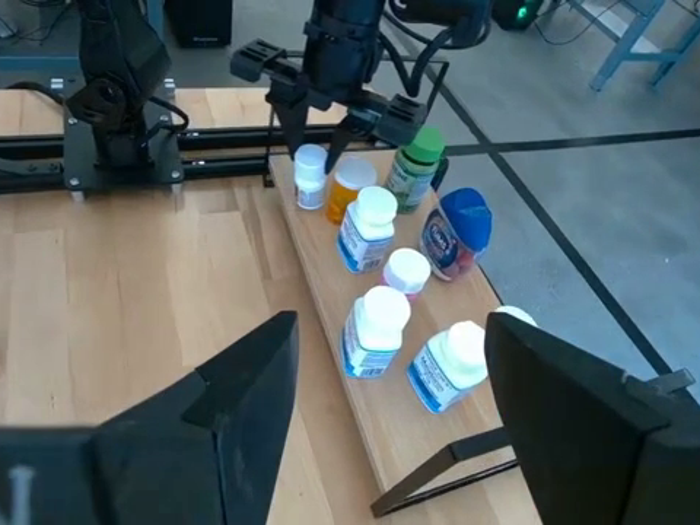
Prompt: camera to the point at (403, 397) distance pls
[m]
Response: Around 0.423 meters.

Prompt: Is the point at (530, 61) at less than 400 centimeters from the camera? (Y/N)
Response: Y.

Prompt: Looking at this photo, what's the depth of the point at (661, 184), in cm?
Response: Around 249.0 centimeters.

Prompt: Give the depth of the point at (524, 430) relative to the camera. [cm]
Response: Around 8.8 centimeters.

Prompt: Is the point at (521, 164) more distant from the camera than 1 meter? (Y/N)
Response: Y.

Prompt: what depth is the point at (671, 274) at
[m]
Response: Around 2.040 meters.

